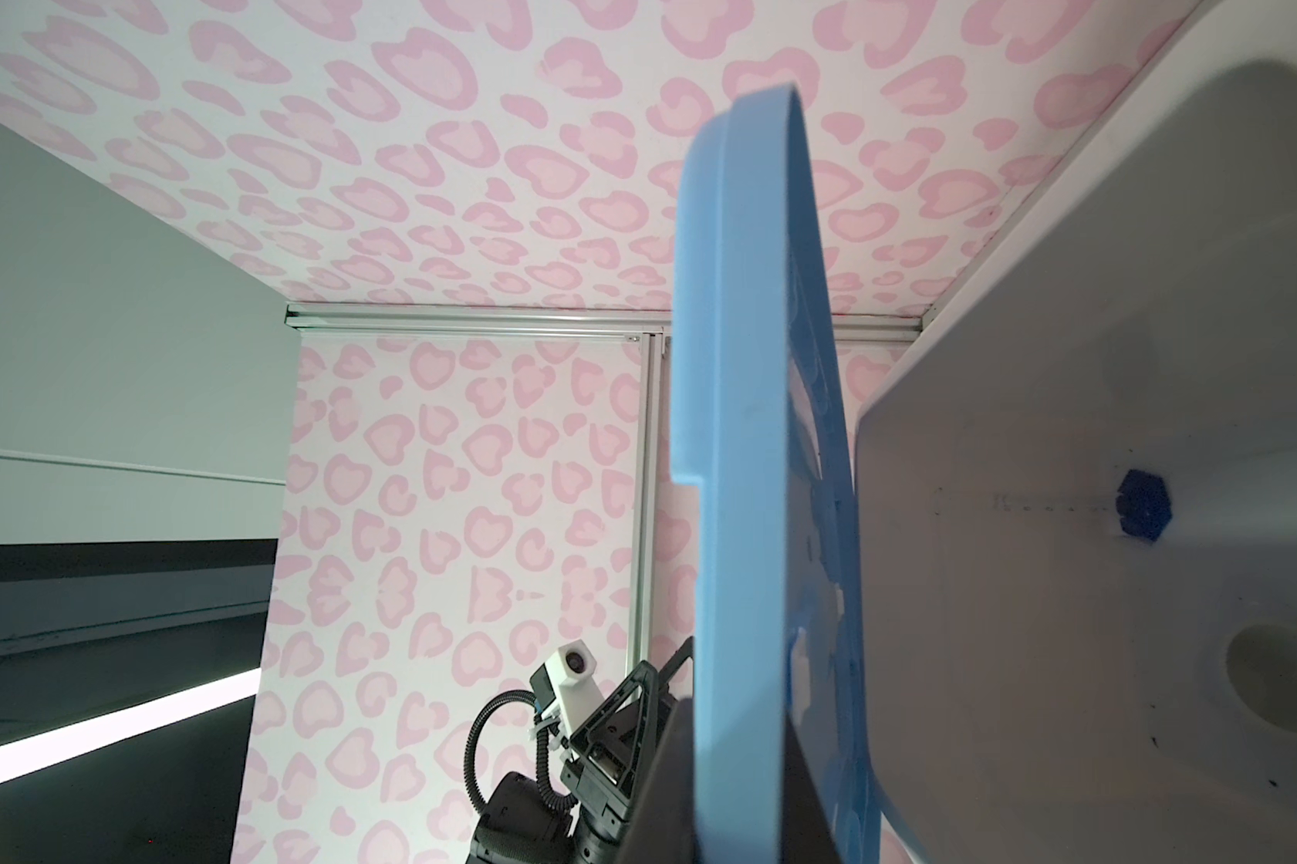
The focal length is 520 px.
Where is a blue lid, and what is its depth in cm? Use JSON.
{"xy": [756, 389], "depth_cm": 6.9}
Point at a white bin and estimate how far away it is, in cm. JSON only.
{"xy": [1188, 711], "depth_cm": 29.4}
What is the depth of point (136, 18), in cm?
37.1
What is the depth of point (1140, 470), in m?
0.327
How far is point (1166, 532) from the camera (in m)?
0.310
